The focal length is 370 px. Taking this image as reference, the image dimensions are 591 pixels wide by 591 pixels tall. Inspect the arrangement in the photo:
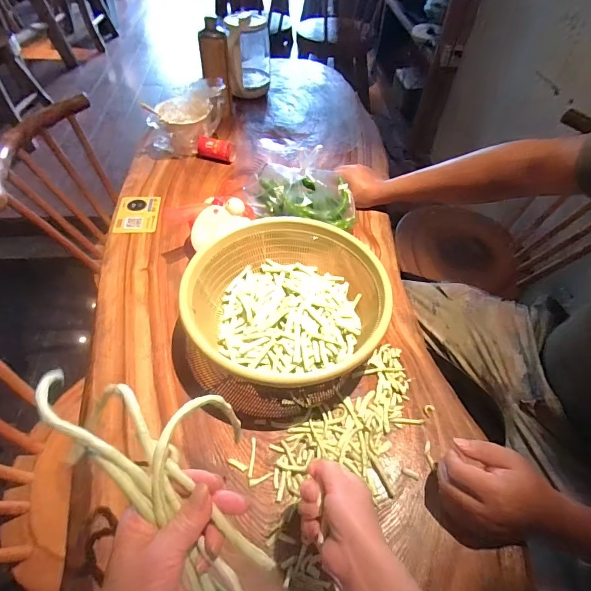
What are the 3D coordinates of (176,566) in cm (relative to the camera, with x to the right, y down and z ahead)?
(-7.9, 17.9, 24.4)

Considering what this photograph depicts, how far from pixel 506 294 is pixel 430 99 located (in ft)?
4.400

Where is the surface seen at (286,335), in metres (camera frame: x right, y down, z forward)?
(-0.014, 0.063, 0.585)

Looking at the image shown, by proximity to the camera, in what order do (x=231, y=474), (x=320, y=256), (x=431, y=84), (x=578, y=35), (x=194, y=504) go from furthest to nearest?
1. (x=431, y=84)
2. (x=578, y=35)
3. (x=320, y=256)
4. (x=231, y=474)
5. (x=194, y=504)

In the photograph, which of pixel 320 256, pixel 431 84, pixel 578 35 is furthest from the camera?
pixel 431 84

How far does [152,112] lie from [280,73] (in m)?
0.647

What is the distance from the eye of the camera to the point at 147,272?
0.745 meters

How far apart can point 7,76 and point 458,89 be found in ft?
7.900

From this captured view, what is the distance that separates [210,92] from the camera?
94.2cm

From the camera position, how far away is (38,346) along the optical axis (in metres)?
1.548

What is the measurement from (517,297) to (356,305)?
2.325 feet

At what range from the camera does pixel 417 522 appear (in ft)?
1.591

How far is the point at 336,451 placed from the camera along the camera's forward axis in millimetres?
523

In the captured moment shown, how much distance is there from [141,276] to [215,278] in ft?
0.627

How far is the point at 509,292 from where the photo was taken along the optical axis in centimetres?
111.8

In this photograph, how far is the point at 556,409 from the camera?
0.626 meters

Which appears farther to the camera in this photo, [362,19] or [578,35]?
[362,19]

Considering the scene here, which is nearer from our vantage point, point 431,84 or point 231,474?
point 231,474

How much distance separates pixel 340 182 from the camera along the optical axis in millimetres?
820

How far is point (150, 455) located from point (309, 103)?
128.0cm

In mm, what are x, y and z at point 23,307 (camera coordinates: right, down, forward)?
(-1112, 47, 1517)

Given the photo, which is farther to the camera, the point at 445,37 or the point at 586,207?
the point at 445,37

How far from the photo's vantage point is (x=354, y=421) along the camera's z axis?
1.820ft
